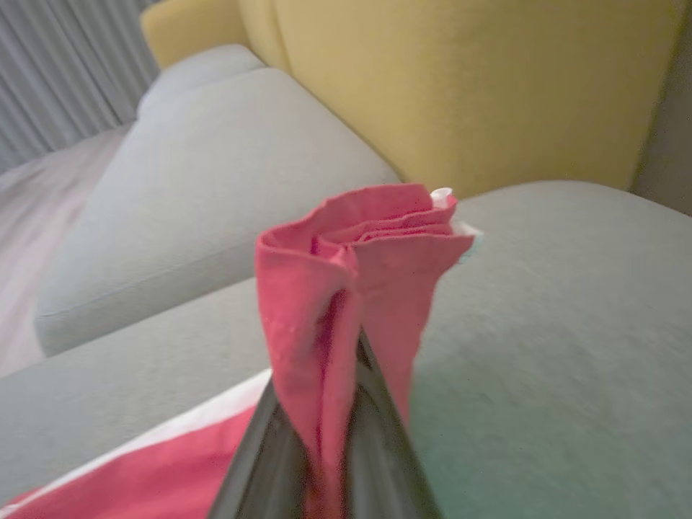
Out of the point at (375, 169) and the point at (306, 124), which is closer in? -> The point at (375, 169).
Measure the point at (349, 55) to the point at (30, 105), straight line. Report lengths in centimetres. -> 338.9 centimetres.
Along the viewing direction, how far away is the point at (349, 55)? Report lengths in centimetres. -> 61.7 centimetres.
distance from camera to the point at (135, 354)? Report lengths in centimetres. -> 26.8 centimetres.
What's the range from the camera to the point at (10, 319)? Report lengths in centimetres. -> 104.9 centimetres.
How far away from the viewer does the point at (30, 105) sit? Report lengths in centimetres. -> 269.8 centimetres.
